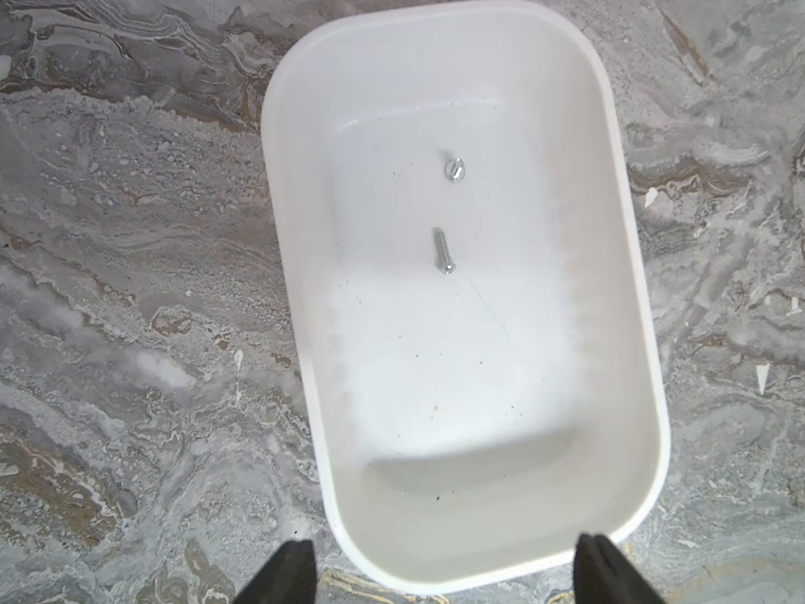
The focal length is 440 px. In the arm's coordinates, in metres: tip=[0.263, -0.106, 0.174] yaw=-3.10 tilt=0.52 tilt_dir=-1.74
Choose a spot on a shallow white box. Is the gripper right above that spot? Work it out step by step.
Shallow white box: at (483, 386)
Going straight down, the gripper lands at: (412, 411)
Offset right in the image ≈ 0.042 m
Offset up in the image ≈ 0.012 m
Image right, in the arm's axes = (cos(yaw), sin(yaw)) = (cos(-3.10), sin(-3.10)) = (-0.999, -0.042)
Image up, in the arm's axes = (-sin(yaw), cos(yaw)) = (0.042, -0.999)
Move = offset right × image right + offset up × image up = 0.042 × (-0.999, -0.042) + 0.012 × (0.042, -0.999) = (-0.041, -0.014) m
Goal = tip + move = (0.263, -0.106) + (-0.041, -0.014) = (0.222, -0.120) m
Length of the move = √((-0.041)² + (-0.014)²) = 0.043 m
Lined up (within 0.02 m)? 0.043 ≥ 0.02, so no
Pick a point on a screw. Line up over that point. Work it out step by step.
Screw: at (440, 238)
Going straight down, the gripper lands at: (412, 411)
Offset right in the image ≈ 0.016 m
Offset up in the image ≈ 0.093 m
Image right, in the arm's axes = (cos(yaw), sin(yaw)) = (cos(-3.10), sin(-3.10)) = (-0.999, -0.042)
Image up, in the arm's axes = (-sin(yaw), cos(yaw)) = (0.042, -0.999)
Move = offset right × image right + offset up × image up = 0.016 × (-0.999, -0.042) + 0.093 × (0.042, -0.999) = (-0.012, -0.094) m
Goal = tip + move = (0.263, -0.106) + (-0.012, -0.094) = (0.251, -0.200) m
Length of the move = √((-0.012)² + (-0.094)²) = 0.095 m
Already lined up (within 0.02 m)? 0.095 ≥ 0.02, so no
